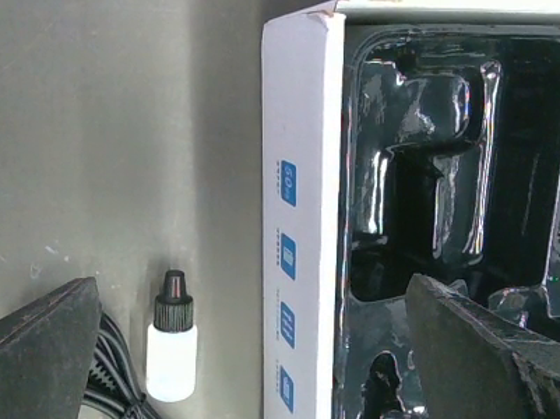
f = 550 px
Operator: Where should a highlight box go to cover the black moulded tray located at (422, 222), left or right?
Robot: right
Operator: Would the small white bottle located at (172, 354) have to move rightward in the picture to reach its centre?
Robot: yes
